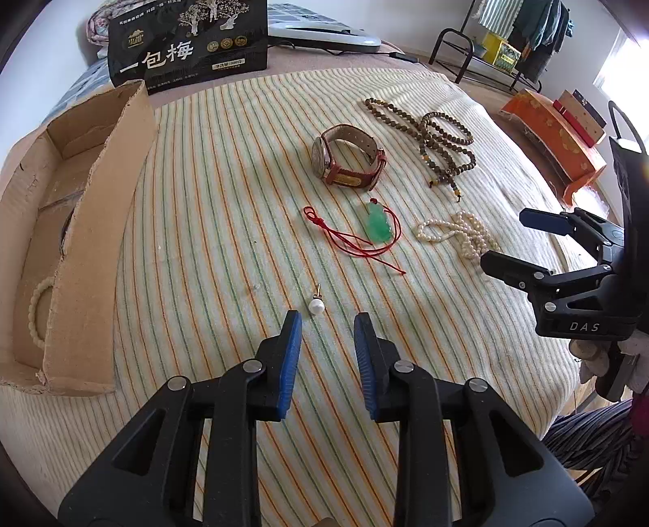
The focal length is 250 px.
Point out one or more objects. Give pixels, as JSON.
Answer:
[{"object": "bracelet", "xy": [36, 298]}]

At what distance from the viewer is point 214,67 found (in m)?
0.245

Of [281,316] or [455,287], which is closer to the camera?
[281,316]

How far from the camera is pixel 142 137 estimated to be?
15.7 cm

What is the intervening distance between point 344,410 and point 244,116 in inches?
10.14

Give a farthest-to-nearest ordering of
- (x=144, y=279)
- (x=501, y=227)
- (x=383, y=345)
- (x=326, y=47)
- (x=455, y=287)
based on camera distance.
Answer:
(x=326, y=47) → (x=501, y=227) → (x=455, y=287) → (x=144, y=279) → (x=383, y=345)

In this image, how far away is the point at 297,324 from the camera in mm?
105

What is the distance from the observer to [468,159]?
23.6 centimetres

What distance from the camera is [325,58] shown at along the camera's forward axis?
322 millimetres

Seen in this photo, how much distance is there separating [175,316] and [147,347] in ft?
0.090

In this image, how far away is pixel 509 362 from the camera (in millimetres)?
139

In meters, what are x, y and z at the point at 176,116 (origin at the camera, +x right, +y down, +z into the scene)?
(-0.162, -0.152, 0.205)

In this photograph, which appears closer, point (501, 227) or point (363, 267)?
point (363, 267)

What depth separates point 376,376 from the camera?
7.2 cm

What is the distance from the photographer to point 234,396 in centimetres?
6.0

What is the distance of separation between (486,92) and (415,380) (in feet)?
7.410

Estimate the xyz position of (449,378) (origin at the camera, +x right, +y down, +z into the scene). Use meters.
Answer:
(0.079, 0.078, 0.131)

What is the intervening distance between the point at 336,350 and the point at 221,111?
0.247 m
